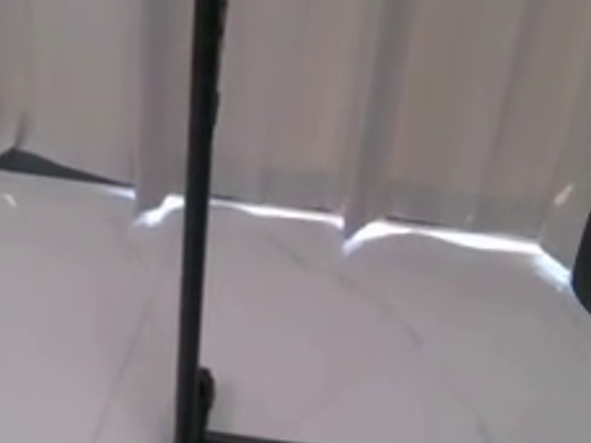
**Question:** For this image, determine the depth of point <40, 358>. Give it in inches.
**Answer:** approximately 46 inches

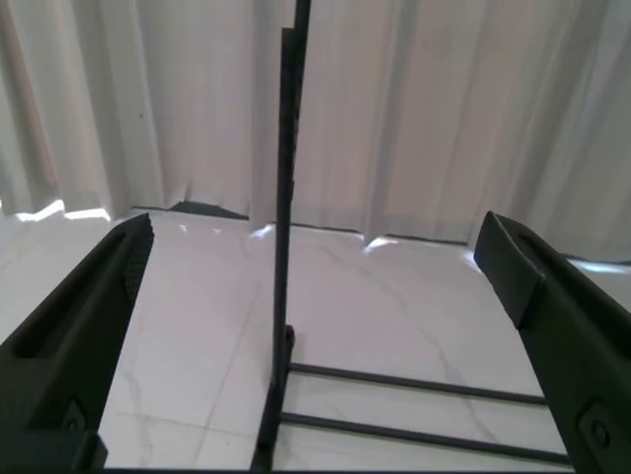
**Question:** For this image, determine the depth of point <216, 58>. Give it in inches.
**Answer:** approximately 49 inches

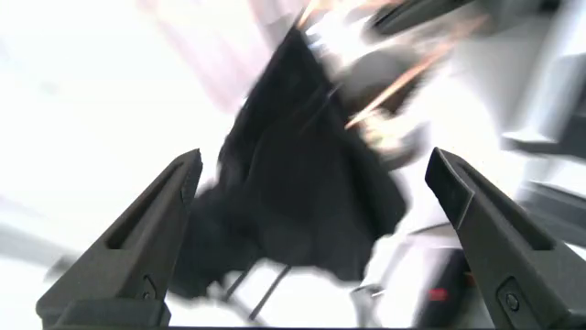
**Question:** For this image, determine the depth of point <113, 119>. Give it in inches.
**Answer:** approximately 47 inches

